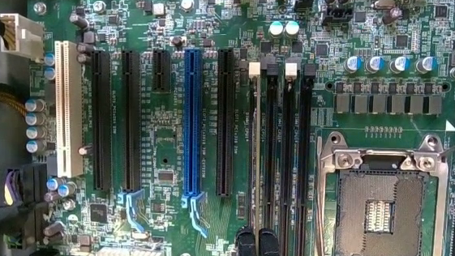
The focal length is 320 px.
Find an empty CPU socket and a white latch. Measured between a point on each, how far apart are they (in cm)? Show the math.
Empty CPU socket: at (378, 210), depth ≈ 19.4 cm
White latch: at (254, 69), depth ≈ 18.0 cm
Offset across the image ≈ 11.3 cm
Depth offset = 19.4 − 18.0 = 1.4 cm
Total distance = √(offset across the image² + depth offset²) = √(11.3² + 1.4²) = 11.4 cm
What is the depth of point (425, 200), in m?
0.191
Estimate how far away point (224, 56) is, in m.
0.192
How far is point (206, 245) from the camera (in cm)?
21.0
